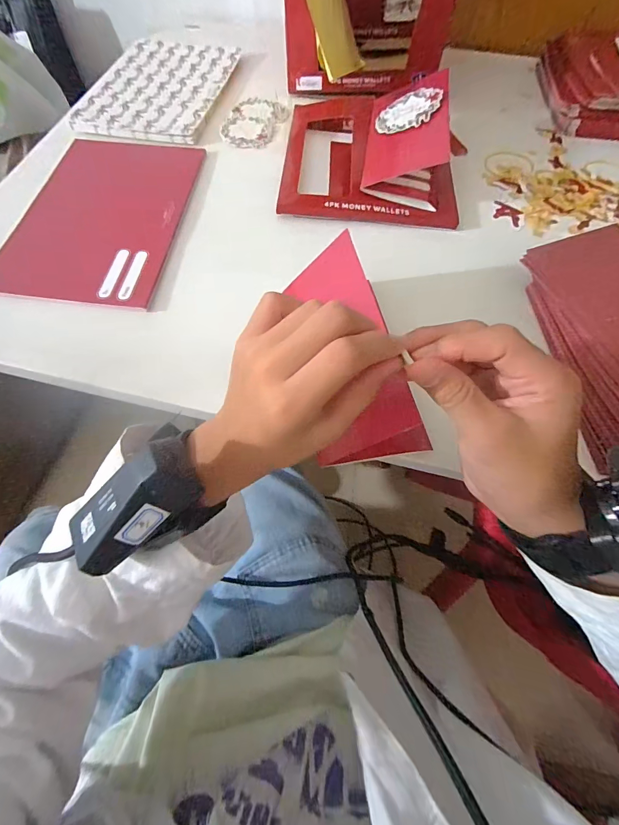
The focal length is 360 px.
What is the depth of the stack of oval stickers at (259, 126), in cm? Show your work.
Endpoints: (223, 123), (286, 123)
Real size ~ 8.7 cm
Size in pixels = 286 - 223 = 63 px
Depth = focal length * real size / size in pixels = 360 * 8.7 / 63 = 49.7 cm
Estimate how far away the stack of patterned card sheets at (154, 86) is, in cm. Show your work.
Endpoints: (69, 126), (240, 51)
Real size ~ 27.3 cm
Size in pixels = sqrt((240 - 69)**2 + (126 - 51)**2) = 187 px
Depth = focal length * real size / size in pixels = 360 * 27.3 / 187 = 52.6 cm
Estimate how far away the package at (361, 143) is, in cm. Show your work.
Endpoints: (276, 204), (457, 203)
Real size ~ 21.1 cm
Size in pixels = sqrt((457 - 276)**2 + (204 - 203)**2) = 181 px
Depth = focal length * real size / size in pixels = 360 * 21.1 / 181 = 42.0 cm
